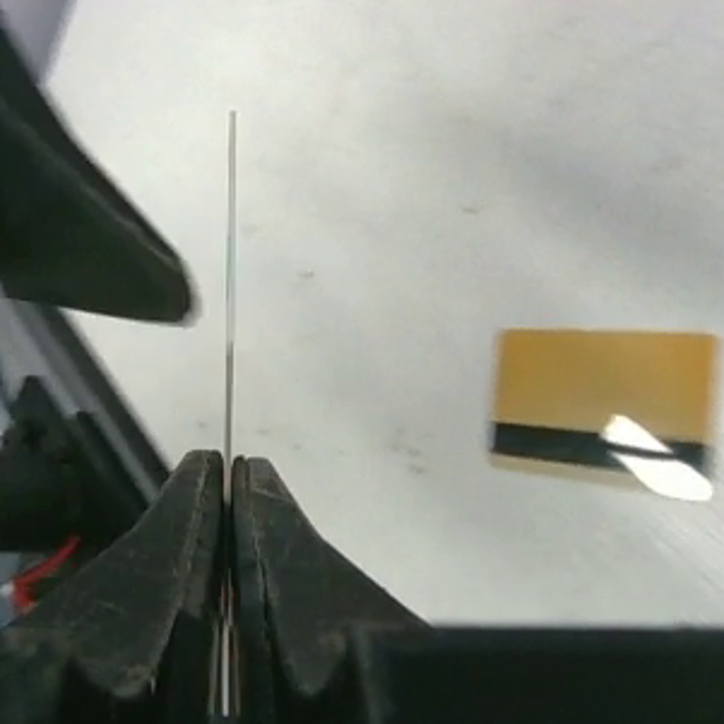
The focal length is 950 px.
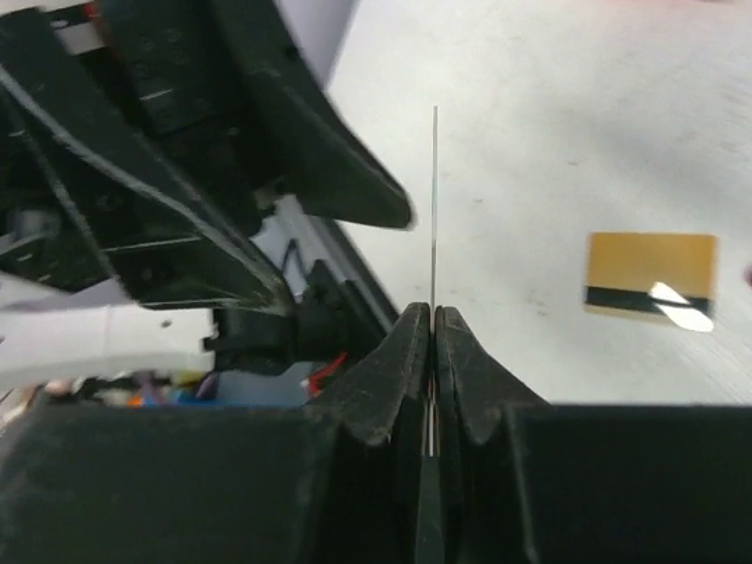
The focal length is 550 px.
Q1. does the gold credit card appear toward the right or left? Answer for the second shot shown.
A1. right

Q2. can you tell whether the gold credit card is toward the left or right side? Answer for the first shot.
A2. right

